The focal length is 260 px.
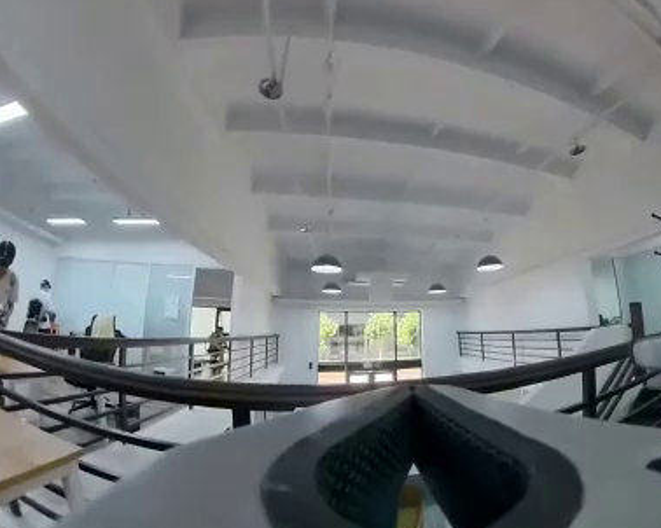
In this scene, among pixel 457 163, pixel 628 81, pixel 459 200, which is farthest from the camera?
pixel 459 200

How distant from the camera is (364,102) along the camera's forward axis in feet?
9.803

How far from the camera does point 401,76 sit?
249.9 cm

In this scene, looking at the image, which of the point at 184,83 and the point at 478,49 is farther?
the point at 184,83

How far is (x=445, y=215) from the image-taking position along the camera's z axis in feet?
15.991

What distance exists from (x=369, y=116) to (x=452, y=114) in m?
1.088

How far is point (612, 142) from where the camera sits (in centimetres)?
226.6

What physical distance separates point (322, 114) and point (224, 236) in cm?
230.0

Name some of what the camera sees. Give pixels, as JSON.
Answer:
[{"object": "yellow container", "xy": [408, 514]}]

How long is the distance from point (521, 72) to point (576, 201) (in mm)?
3236

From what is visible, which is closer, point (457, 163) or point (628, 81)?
point (628, 81)

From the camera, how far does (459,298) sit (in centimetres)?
609.3

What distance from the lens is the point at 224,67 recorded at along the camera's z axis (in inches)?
100.47

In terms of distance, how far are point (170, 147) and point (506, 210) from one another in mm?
5395

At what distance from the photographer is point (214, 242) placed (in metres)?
3.865

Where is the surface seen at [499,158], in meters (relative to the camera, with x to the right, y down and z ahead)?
(2.467, -1.644, 3.266)

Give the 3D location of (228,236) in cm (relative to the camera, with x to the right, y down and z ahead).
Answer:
(-161.6, -41.6, 423.8)

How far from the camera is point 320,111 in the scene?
10.506ft
